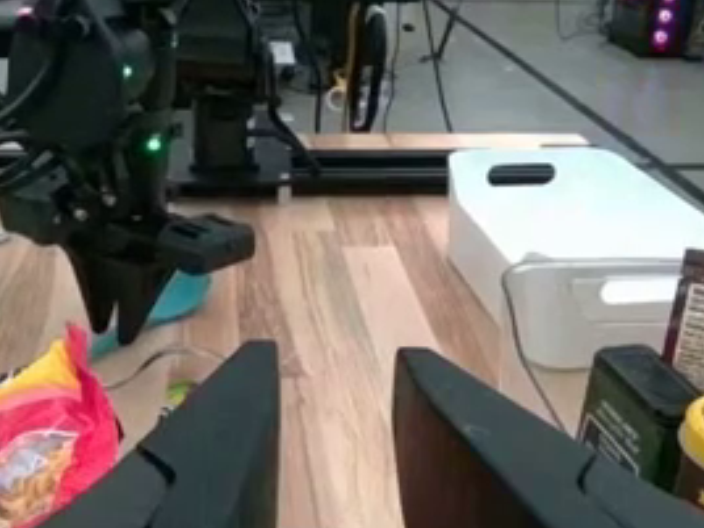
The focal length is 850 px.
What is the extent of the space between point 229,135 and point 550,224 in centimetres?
29.9

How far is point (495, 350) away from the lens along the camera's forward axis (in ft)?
1.912

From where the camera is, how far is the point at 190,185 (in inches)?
29.85

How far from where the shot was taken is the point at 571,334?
1.802 feet

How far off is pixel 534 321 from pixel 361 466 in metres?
0.156

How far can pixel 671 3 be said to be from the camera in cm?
489.8

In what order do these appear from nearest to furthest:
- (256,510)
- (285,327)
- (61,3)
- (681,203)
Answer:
(256,510)
(61,3)
(285,327)
(681,203)

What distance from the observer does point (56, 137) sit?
0.415 meters

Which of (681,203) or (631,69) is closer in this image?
(681,203)

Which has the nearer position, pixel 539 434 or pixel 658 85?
pixel 539 434

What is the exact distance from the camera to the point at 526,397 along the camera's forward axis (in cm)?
53.6

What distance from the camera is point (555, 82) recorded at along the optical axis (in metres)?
4.447

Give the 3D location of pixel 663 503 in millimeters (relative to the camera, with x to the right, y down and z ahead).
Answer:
(24, 18, 69)

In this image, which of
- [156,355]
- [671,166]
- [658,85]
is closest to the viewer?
[156,355]

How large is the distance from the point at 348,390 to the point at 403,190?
32.7 cm

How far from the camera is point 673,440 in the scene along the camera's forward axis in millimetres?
381

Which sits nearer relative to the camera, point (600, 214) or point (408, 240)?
point (600, 214)

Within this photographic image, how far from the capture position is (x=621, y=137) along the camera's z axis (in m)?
3.727

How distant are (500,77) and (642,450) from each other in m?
4.233

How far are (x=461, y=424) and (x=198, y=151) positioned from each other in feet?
2.349

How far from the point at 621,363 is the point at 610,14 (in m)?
5.279

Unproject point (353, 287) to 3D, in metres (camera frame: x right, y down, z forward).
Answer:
(-0.001, 0.017, 0.647)

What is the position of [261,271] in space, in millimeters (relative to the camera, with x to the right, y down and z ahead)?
(-71, 6, 657)
